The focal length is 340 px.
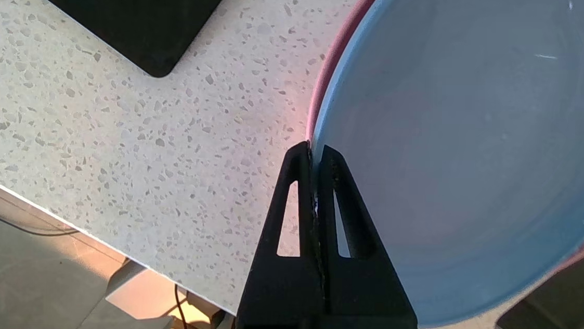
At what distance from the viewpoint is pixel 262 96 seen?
0.180 meters

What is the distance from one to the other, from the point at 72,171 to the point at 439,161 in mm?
199

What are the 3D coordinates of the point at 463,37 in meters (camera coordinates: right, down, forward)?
(0.077, -0.057, 0.155)

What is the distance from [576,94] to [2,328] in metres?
1.648

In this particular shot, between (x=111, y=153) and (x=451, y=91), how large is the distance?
17.9cm

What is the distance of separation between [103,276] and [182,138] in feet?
3.802

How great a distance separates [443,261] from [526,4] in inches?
5.32

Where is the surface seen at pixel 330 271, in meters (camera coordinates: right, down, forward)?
(0.009, 0.025, 0.080)

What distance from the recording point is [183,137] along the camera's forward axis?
0.181 m

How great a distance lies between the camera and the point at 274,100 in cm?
18.2

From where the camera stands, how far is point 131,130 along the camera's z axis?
0.573ft

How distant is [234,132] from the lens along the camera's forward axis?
0.604ft

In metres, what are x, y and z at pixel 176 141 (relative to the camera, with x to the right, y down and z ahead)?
(-0.063, -0.013, 0.181)

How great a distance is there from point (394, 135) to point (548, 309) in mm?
224

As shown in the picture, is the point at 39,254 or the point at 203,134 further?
the point at 39,254

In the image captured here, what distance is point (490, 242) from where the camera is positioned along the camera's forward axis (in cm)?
20.2

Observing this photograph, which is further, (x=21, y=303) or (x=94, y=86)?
(x=21, y=303)

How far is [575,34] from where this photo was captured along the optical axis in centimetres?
16.4

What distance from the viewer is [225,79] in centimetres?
17.3

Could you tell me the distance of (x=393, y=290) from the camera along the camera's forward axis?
76mm
